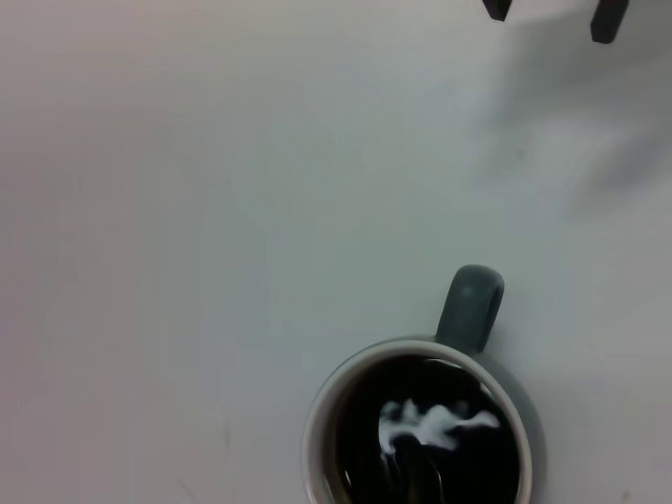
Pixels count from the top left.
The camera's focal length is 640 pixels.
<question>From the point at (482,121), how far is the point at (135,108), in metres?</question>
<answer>0.206 metres</answer>
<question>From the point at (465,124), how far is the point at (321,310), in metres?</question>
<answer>0.121 metres</answer>
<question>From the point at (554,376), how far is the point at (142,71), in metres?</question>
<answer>0.292 metres</answer>
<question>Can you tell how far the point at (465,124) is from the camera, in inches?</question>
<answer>13.0 inches</answer>
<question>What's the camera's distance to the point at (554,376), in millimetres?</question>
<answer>295 millimetres</answer>
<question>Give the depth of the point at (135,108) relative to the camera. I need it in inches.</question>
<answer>15.4 inches</answer>
